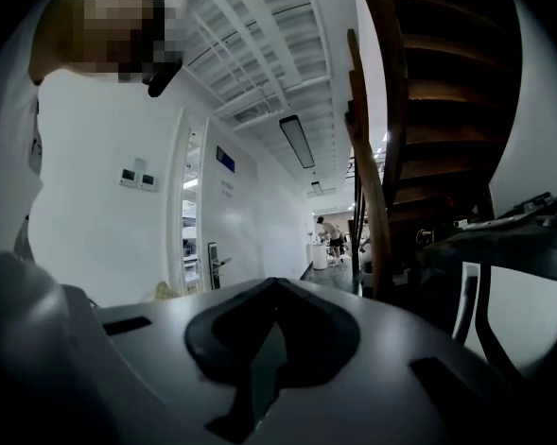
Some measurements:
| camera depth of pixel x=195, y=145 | 99.3 cm. |
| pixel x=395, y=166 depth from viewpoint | 74.5 cm. |
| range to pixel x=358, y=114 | 94.1 cm. |
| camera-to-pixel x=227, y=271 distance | 93.9 cm. |
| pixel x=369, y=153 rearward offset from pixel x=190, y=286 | 32.6 cm. |
